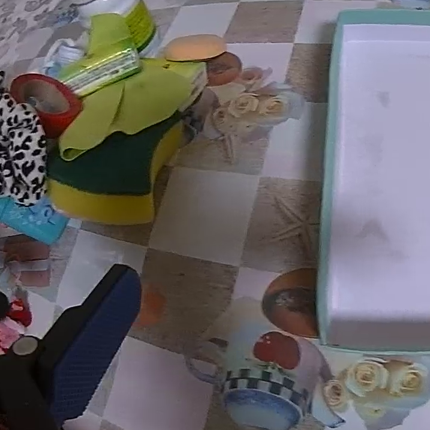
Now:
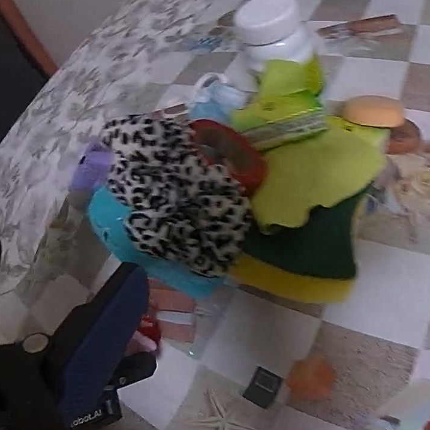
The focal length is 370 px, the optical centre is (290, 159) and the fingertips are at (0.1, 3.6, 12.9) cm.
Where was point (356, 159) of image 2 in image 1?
[166, 91]
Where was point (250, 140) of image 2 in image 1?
[72, 87]
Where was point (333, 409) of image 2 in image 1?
[164, 335]
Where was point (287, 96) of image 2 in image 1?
[111, 45]
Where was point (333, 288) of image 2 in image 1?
[131, 206]
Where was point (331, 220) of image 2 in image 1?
[136, 146]
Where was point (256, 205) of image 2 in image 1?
[63, 137]
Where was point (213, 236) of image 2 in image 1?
[20, 164]
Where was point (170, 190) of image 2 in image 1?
out of view
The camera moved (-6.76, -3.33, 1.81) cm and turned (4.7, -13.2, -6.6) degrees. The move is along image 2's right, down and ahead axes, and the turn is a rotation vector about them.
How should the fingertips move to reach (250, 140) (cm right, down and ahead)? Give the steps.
Match in image 1: (72, 87)
Lens distortion: too large to triangulate
Estimated depth ≈ 24.5 cm
Right of the camera = (x - centre x) · depth / focal length = (250 - 290) · 24.5 / 370 = -2.6 cm
Down from the camera = (y - centre y) · depth / focal length = (140 - 159) · 24.5 / 370 = -1.3 cm
From the fingertips = (right, down, depth) - fingertips = (-2.6, -1.3, 24.5) - (0.1, 3.6, 12.9) = (-2.7, -4.9, 11.6) cm
Between the fingers? no
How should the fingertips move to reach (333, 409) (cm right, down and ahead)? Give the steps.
Match in image 1: (164, 335)
Lens distortion: too large to triangulate
Estimated depth ≈ 18.1 cm
Right of the camera ≈ 2.5 cm
Down from the camera ≈ 14.8 cm
From the fingertips = (right, down, depth) - fingertips = (2.5, 14.8, 18.1) - (0.1, 3.6, 12.9) = (2.4, 11.2, 5.2) cm
Between the fingers? no
